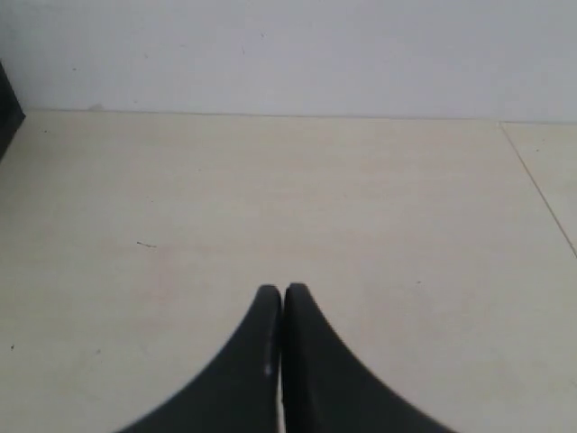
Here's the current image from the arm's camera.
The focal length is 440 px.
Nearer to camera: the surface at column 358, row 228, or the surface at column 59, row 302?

The surface at column 59, row 302.

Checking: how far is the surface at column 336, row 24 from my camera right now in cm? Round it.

55 centimetres.

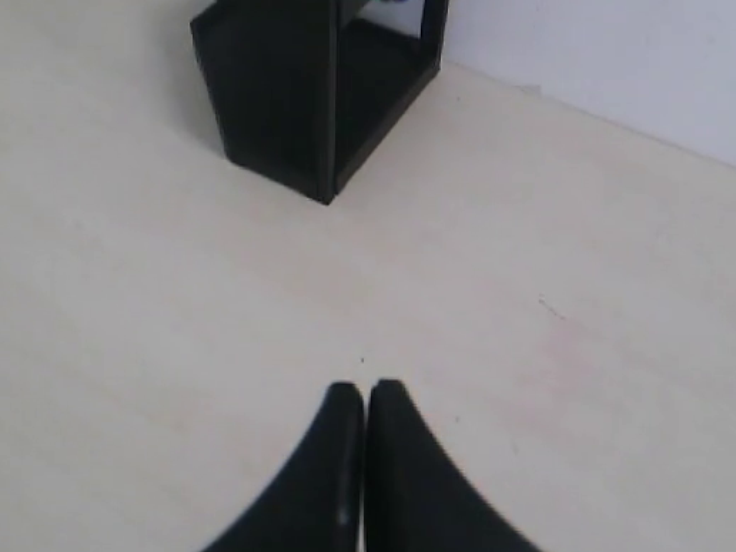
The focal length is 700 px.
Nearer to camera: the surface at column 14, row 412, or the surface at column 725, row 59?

The surface at column 14, row 412.

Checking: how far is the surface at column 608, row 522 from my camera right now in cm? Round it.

43 centimetres.

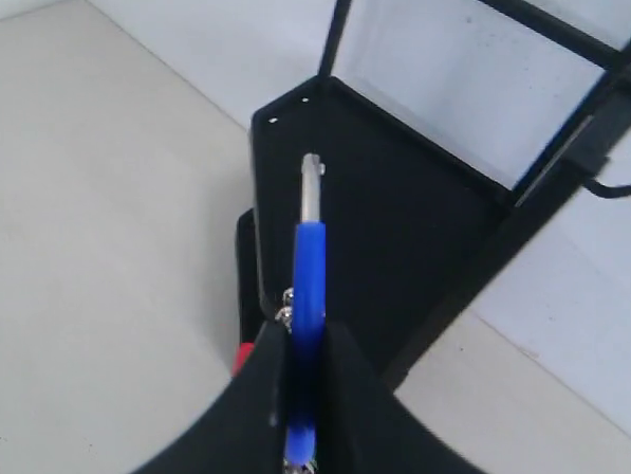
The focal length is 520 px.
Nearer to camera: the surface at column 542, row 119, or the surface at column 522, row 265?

The surface at column 542, row 119.

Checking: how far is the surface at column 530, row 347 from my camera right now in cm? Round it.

57 centimetres.

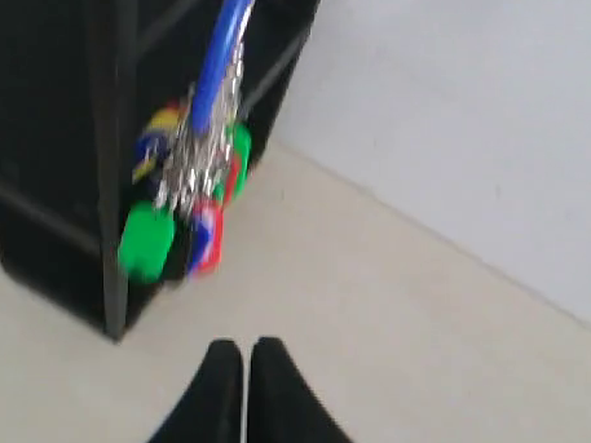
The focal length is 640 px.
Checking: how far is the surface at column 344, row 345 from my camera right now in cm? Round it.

50 centimetres.

